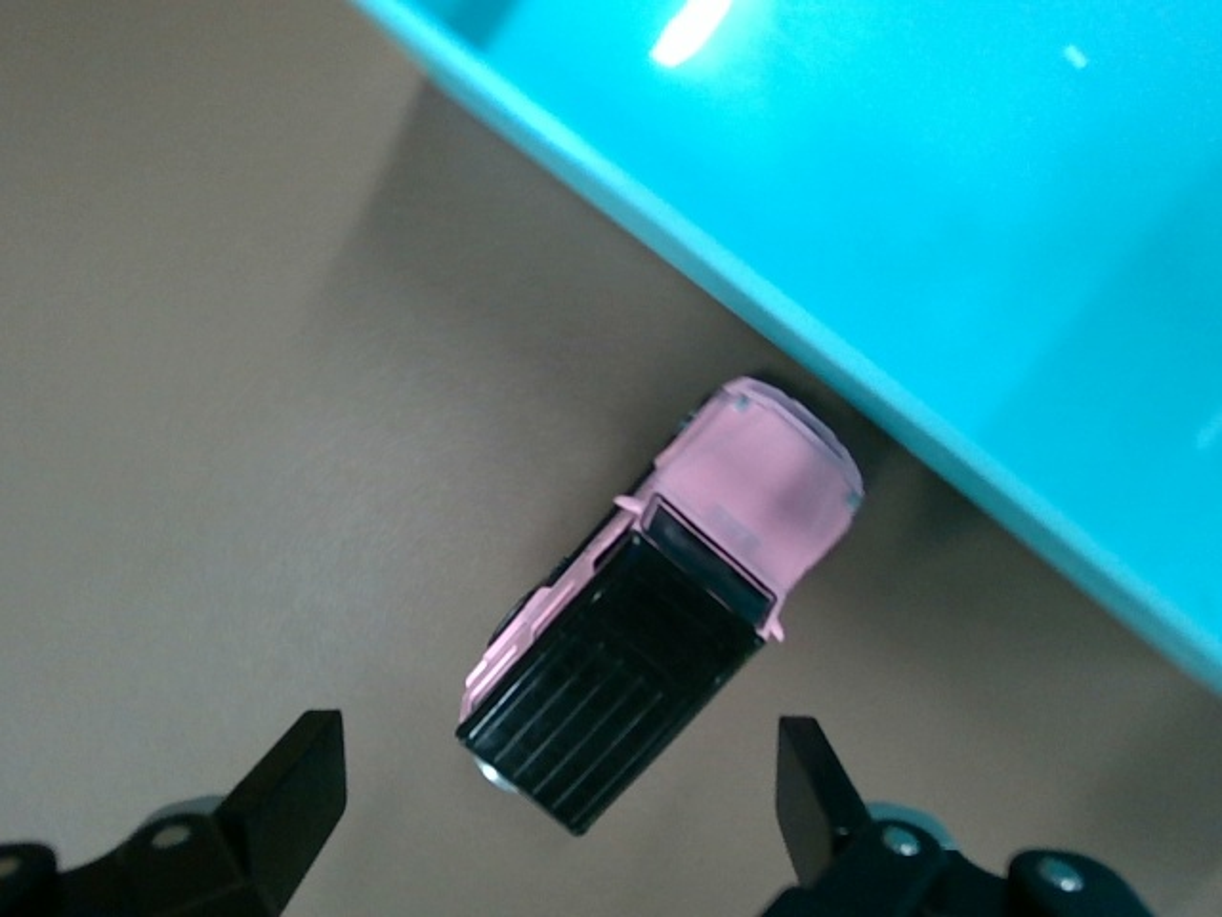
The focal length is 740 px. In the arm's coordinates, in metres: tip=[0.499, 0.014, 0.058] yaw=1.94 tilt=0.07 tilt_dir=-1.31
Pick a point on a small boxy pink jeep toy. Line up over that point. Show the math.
Small boxy pink jeep toy: at (659, 619)
Where the gripper would land: (574, 701)
Error right in the image ≈ 0.021 m
Error up in the image ≈ 0.020 m
Image right, in the arm's axes = (cos(yaw), sin(yaw)) = (cos(1.94), sin(1.94)) = (-0.361, 0.933)
Image up, in the arm's axes = (-sin(yaw), cos(yaw)) = (-0.933, -0.361)
Move = error right * image right + error up * image up = 0.021 * (-0.361, 0.933) + 0.020 * (-0.933, -0.361) = (-0.026, 0.012) m
Goal = tip + move = (0.499, 0.014) + (-0.026, 0.012) = (0.473, 0.026) m
Length of the move = sqrt((-0.026)^2 + 0.012^2) = 0.029 m
Lined up before the move (within 0.02 m)? 0.029 >= 0.02, so no
